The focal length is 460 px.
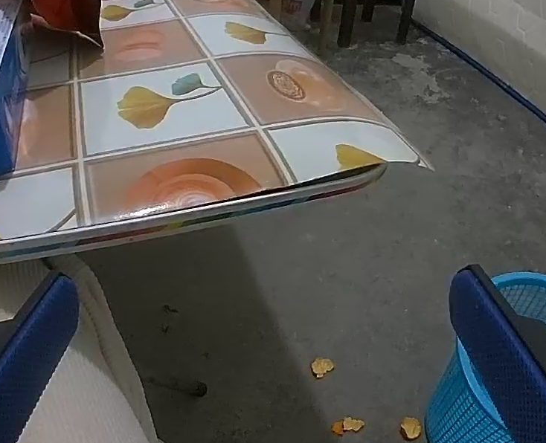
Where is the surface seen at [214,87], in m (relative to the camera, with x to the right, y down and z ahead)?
(-0.038, -0.086, 0.286)

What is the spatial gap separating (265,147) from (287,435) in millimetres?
491

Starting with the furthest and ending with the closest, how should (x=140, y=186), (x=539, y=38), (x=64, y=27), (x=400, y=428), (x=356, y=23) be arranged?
(x=356, y=23) > (x=539, y=38) > (x=400, y=428) > (x=64, y=27) > (x=140, y=186)

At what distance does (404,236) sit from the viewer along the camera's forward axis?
0.894 meters

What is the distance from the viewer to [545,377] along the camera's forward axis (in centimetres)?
6.9

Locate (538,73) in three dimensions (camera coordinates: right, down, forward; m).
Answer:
(0.896, -0.458, 1.286)

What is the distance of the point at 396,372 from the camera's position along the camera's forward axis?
0.674m

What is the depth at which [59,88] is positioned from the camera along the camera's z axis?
27.7cm

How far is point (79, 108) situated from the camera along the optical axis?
25.9 cm

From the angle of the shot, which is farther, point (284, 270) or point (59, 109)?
point (284, 270)

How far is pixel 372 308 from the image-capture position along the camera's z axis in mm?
764

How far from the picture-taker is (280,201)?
22.6cm

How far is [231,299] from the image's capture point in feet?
2.485

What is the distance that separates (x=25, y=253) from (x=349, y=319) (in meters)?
0.626

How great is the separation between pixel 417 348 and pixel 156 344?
1.361ft

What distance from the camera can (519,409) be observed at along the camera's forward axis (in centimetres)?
7.3

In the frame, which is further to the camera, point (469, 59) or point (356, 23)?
point (356, 23)

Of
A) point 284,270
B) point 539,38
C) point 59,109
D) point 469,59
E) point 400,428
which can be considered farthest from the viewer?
point 469,59

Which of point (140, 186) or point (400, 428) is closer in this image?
point (140, 186)

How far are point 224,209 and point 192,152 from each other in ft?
0.136

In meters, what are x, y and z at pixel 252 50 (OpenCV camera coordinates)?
(-0.015, -0.131, 0.332)

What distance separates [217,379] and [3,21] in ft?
1.808

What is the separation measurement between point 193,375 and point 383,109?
92.4 centimetres
